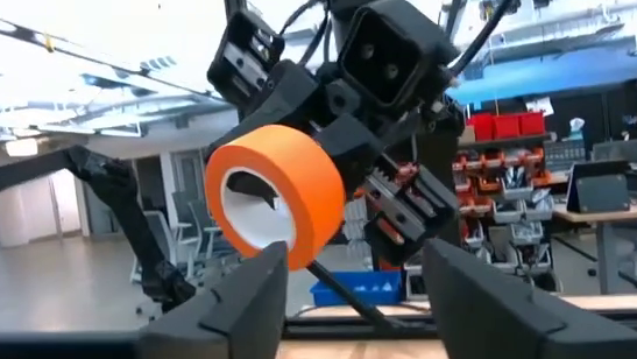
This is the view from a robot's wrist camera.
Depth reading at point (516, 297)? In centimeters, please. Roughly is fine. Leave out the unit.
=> 7
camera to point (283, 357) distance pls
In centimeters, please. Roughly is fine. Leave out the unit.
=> 68
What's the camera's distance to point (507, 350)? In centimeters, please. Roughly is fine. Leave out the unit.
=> 7
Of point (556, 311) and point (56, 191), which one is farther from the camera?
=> point (56, 191)
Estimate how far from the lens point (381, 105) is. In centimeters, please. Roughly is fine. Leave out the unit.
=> 22
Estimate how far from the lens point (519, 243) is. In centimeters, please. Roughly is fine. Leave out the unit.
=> 214
